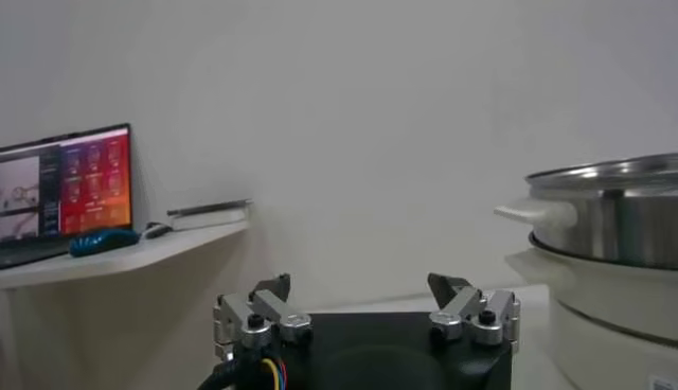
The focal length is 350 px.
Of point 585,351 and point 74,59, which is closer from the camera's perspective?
point 585,351

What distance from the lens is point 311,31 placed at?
0.689 metres

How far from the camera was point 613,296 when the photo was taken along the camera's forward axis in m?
0.271

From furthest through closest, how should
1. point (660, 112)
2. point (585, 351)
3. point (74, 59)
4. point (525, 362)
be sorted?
point (74, 59) → point (660, 112) → point (525, 362) → point (585, 351)

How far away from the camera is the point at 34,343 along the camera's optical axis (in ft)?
2.698

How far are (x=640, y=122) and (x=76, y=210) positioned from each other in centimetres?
111.7

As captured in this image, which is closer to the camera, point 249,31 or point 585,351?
point 585,351

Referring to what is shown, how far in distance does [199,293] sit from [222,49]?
517 millimetres

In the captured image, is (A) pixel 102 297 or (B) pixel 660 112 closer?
(B) pixel 660 112

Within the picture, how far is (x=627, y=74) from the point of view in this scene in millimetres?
621

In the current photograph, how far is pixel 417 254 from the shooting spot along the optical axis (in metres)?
0.692

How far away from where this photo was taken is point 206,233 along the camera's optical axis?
575mm

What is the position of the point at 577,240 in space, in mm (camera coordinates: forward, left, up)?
(291, -201, -33)

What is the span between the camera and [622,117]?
2.058 feet

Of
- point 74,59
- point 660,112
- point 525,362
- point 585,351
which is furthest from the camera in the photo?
point 74,59

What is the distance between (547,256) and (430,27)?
504 millimetres

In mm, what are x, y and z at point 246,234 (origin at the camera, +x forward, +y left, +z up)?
(734, 195, -71)

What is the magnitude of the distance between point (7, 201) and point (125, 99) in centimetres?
34.9

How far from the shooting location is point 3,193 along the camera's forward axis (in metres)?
0.770

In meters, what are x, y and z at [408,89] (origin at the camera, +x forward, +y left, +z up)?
(0.671, -0.133, 0.214)

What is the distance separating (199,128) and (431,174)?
486 millimetres

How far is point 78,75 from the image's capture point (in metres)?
0.761

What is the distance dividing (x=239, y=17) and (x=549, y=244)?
689 millimetres
